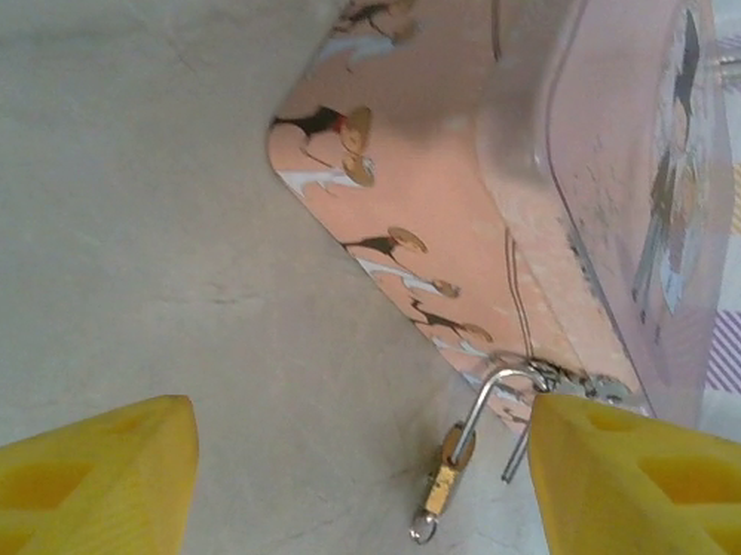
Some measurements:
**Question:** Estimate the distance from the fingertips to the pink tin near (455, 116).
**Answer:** 70 mm from the fingertips.

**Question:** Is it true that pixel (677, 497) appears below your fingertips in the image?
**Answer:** Yes.

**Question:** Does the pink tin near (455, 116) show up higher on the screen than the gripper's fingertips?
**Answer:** Yes.

